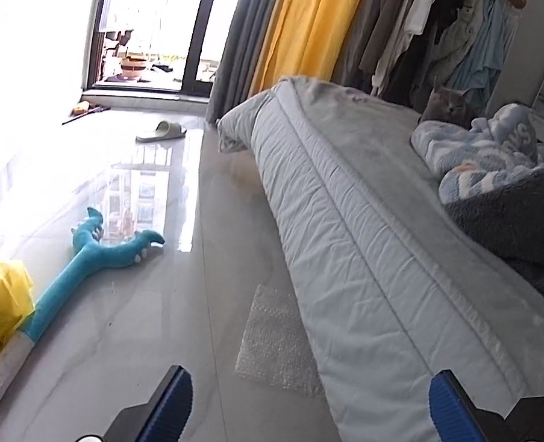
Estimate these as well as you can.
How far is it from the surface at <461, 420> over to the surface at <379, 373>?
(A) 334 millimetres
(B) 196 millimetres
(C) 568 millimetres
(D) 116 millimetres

A

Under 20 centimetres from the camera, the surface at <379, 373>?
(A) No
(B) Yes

A

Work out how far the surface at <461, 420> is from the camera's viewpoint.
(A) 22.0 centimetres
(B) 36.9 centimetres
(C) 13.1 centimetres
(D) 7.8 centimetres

D

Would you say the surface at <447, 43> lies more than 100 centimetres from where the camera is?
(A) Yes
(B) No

A

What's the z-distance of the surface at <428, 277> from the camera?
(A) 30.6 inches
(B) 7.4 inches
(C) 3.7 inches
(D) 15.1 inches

D

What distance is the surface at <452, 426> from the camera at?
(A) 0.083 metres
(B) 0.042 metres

A

